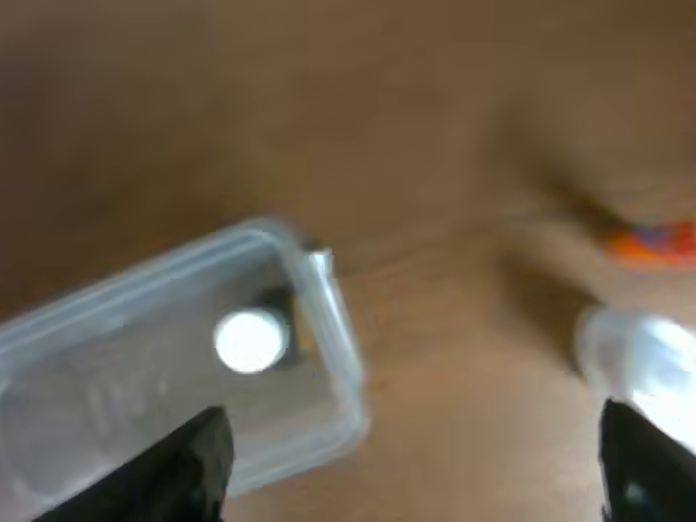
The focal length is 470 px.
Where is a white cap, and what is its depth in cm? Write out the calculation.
Position in the image: (251, 334)
Edges: (251, 309), (251, 373)
Size in the image = 373 - 309 = 64 px
Actual size ≈ 3.5 cm
Depth = focal length × actual size / size in the image = 470 × 3.5 / 64 = 25.7 cm
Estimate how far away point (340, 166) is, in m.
0.35
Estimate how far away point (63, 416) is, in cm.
36.5
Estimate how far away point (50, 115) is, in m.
0.37
